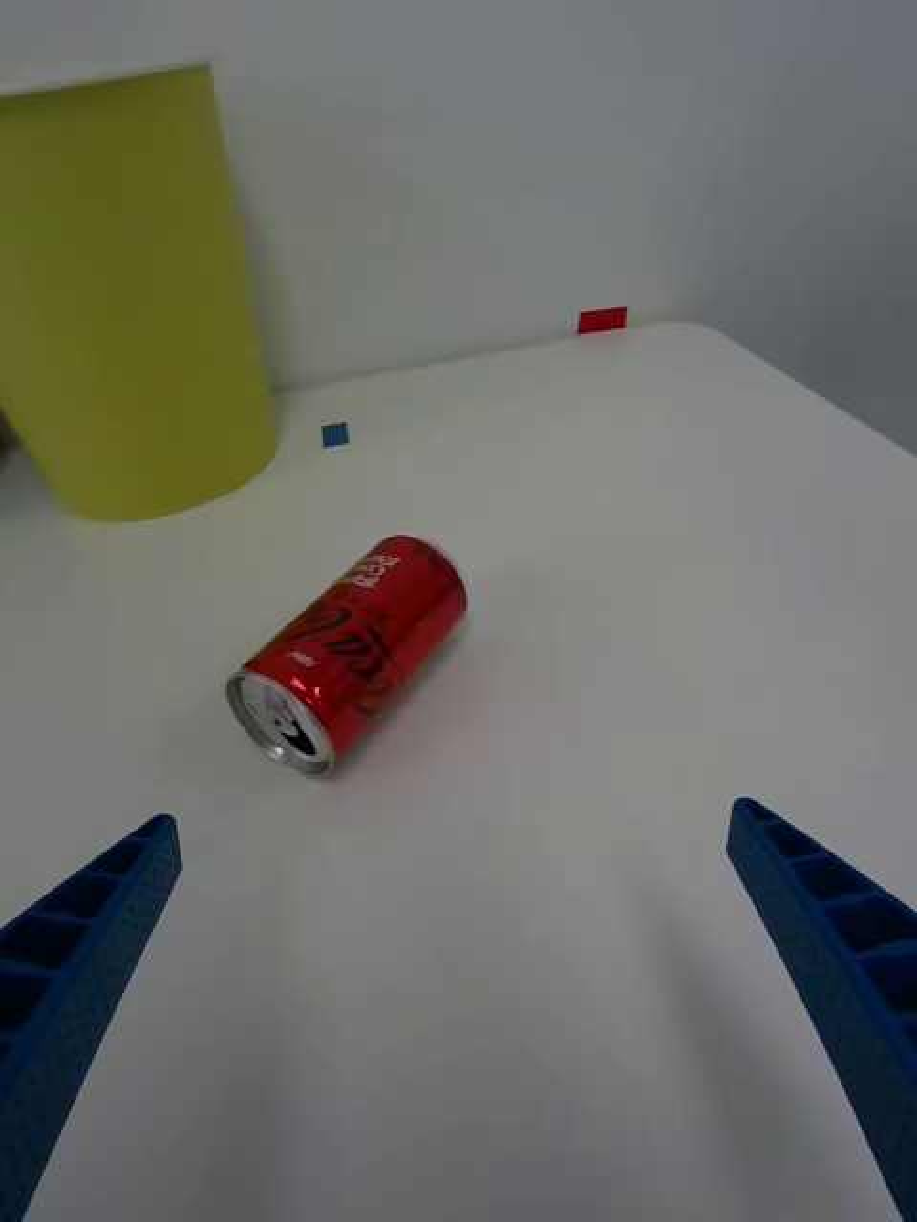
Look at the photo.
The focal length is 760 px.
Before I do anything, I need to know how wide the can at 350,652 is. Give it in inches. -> 2.0in
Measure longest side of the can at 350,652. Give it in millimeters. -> 112mm
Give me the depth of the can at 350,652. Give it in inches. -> 11.3in
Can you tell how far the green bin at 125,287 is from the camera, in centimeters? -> 39.2cm
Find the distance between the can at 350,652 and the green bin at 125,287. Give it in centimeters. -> 25.3cm
